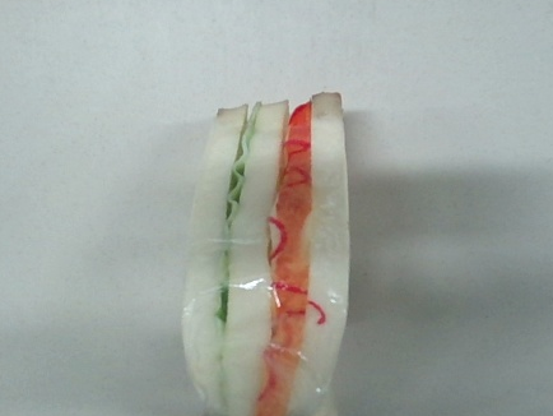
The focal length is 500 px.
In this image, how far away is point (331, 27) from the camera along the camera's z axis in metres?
0.209

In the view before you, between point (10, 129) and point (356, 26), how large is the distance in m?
0.157

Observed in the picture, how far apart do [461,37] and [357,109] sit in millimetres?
51

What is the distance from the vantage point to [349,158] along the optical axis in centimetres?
22.0

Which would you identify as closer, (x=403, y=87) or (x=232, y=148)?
(x=232, y=148)

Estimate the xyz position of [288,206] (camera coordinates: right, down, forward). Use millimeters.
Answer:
(4, 0, 149)

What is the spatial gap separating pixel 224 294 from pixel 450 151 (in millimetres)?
130

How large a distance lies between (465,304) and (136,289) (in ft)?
0.520

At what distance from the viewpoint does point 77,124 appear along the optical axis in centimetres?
22.4

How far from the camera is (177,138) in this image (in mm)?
222

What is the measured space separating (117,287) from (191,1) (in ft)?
0.436

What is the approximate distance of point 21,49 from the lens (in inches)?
8.58

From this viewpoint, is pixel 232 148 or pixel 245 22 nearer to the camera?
pixel 232 148

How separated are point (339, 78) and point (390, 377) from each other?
146 millimetres

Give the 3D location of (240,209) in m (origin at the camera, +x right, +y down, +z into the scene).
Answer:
(-0.011, 0.001, 0.151)

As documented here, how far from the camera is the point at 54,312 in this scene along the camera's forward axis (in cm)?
24.4

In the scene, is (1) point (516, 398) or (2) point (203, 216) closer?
(2) point (203, 216)

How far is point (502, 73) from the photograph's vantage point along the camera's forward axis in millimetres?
208

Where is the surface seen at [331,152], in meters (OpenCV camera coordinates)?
(0.018, -0.018, 0.162)

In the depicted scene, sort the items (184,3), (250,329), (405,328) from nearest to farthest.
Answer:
(250,329) → (184,3) → (405,328)

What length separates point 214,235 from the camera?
147 millimetres

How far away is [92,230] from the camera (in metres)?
0.234

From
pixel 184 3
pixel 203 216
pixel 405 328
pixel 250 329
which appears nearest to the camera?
pixel 250 329
